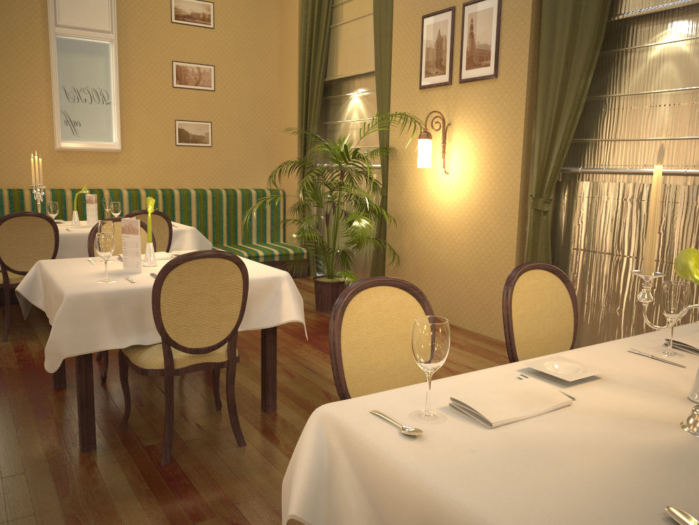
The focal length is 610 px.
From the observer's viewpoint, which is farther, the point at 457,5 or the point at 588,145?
the point at 457,5

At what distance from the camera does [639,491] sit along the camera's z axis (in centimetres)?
108

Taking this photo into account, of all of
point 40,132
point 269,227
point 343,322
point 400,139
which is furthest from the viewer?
point 269,227

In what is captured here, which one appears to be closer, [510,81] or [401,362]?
[401,362]

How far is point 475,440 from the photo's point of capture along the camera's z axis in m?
1.27

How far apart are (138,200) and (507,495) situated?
6.32 metres

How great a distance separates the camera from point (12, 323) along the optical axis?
493 centimetres

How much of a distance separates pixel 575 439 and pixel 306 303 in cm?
468

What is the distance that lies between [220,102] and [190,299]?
16.8ft

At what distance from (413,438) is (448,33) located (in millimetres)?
4412

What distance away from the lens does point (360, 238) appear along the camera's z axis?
5.30 meters

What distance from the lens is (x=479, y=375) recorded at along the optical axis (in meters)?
1.66

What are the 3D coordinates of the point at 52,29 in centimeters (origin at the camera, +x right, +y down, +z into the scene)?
(-300, -236, 612)

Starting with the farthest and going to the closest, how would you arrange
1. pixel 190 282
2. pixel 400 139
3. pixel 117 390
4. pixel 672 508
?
1. pixel 400 139
2. pixel 117 390
3. pixel 190 282
4. pixel 672 508

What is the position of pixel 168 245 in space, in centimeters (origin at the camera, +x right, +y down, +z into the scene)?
(-148, -14, 497)

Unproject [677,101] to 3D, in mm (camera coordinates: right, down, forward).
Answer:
(2004, -982, 3699)

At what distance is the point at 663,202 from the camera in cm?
378

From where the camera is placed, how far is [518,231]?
4540mm

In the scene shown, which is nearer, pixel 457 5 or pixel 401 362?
pixel 401 362

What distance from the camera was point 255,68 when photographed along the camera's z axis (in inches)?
292

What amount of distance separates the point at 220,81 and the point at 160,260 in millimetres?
4258

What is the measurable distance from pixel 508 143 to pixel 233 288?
270cm

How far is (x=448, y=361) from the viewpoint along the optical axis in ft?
13.8
